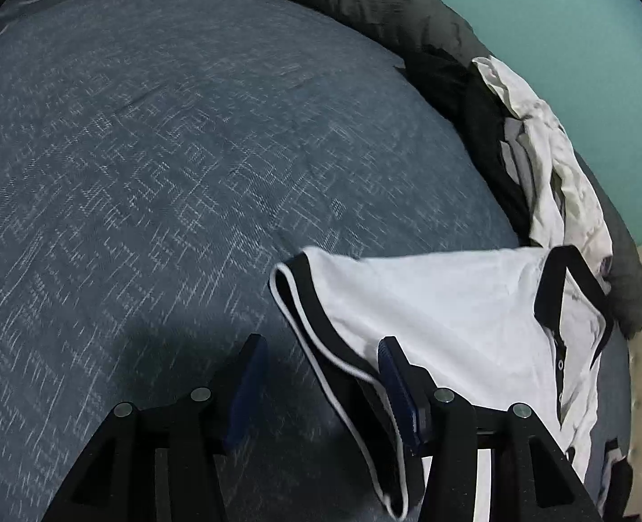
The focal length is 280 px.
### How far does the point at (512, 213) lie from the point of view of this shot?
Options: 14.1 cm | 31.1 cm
31.1 cm

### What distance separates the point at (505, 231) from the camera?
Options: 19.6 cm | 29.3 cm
29.3 cm

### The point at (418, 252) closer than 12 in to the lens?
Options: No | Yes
Yes

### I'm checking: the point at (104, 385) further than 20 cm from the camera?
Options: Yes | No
No

